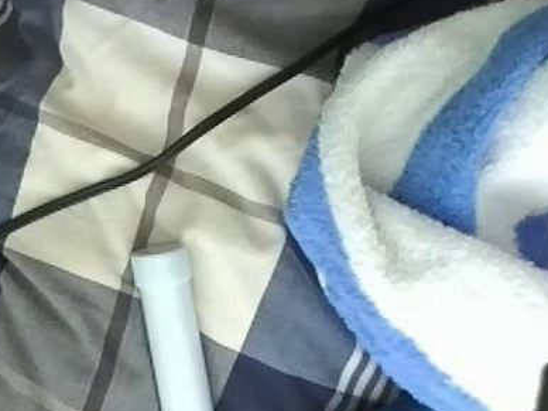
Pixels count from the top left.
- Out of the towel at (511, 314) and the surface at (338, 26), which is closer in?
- the towel at (511, 314)
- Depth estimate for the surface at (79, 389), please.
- 574 millimeters
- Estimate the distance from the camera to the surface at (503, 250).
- 477 millimeters
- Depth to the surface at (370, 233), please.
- 472 millimeters
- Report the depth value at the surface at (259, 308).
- 585 millimeters
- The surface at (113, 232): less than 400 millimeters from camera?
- no
